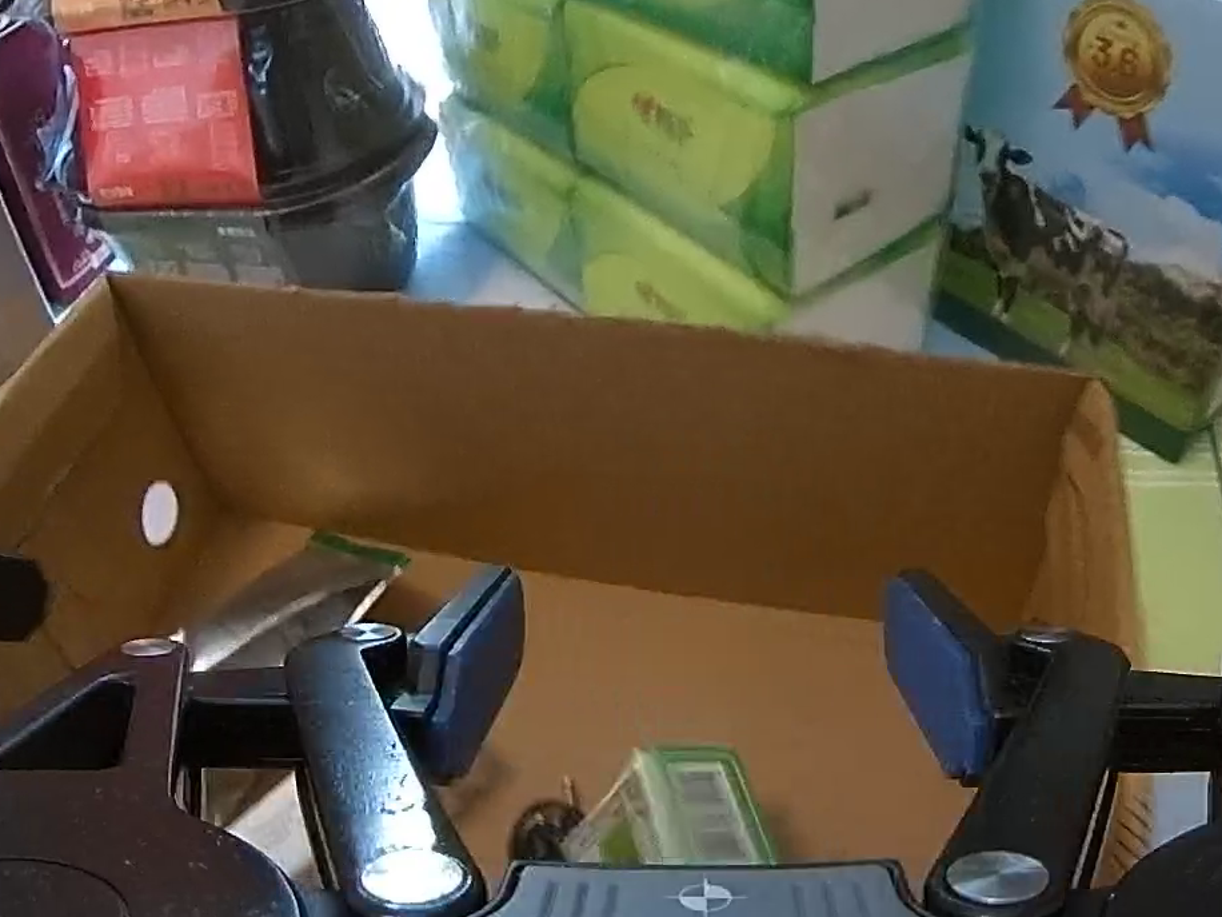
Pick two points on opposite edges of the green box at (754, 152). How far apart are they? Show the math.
Actual size ≈ 15.7 cm
Edge pixels: (571, 135), (952, 172)
Size in the image = sqrt((952 - 571)^2 + (172 - 135)^2) = 383 px
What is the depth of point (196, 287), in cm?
30.3
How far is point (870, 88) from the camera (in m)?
0.321
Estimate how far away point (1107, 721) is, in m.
0.078
